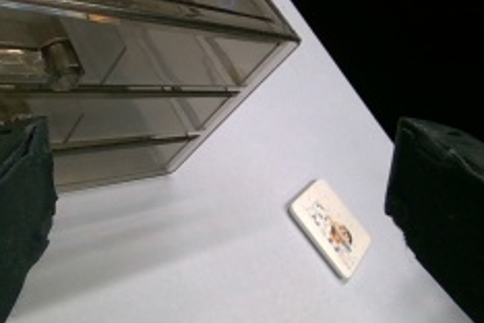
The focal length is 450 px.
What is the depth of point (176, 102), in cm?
18.4
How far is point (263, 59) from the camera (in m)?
0.184
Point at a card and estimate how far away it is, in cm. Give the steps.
Location: (340, 239)
Edges: (302, 191), (359, 262)
Apparent size = sqrt((359 - 302)^2 + (262 - 191)^2) = 91 px
Physical size ≈ 6.0 cm
Distance from the camera = focal length * physical size / apparent size = 450 * 6.0 / 91 = 29.7 cm
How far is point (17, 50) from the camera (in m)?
0.115
